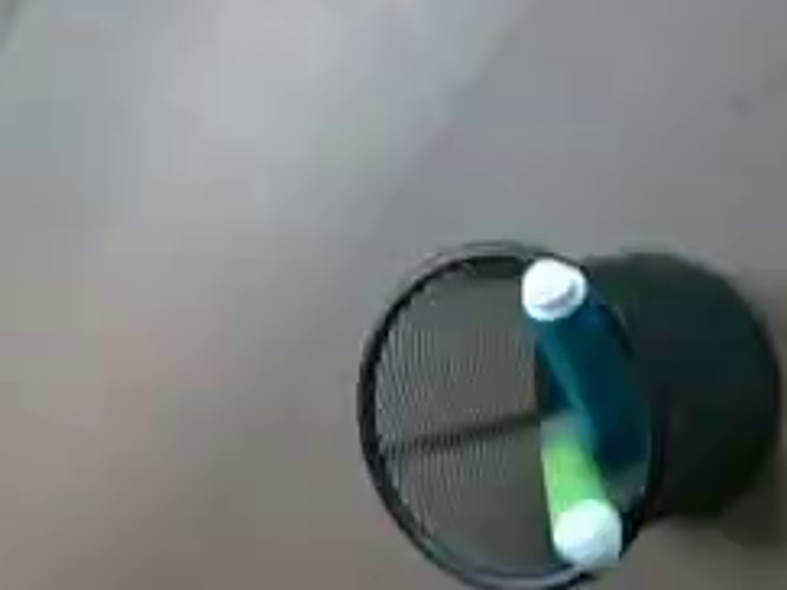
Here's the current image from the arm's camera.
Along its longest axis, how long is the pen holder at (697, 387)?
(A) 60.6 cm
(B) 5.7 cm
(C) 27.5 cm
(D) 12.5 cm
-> D
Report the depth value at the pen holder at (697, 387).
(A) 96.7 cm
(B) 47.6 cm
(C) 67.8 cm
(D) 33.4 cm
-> D
